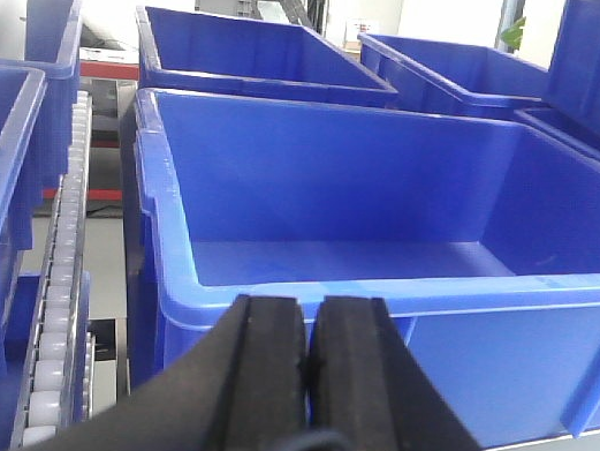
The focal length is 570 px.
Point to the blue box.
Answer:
(403, 307)

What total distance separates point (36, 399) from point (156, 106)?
0.26 m

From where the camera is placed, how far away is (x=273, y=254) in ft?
2.11

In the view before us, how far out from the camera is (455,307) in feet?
1.10

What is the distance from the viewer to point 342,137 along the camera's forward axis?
2.105ft

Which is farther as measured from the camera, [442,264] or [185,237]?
[442,264]

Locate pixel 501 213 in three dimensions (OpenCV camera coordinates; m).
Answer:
(0.261, -0.015, 0.738)

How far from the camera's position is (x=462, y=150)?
69.6 cm

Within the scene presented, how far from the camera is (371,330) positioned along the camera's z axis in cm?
10.1

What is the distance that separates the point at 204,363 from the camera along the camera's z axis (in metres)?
0.09

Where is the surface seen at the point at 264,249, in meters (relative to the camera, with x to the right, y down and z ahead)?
(-0.041, 0.028, 0.651)

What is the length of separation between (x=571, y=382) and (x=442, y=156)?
32.8 cm

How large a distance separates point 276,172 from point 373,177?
121mm

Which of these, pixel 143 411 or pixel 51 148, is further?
pixel 51 148

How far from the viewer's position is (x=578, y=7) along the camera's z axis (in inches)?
30.92

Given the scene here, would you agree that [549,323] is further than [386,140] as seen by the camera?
No

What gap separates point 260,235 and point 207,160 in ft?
0.37

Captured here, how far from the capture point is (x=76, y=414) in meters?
0.49
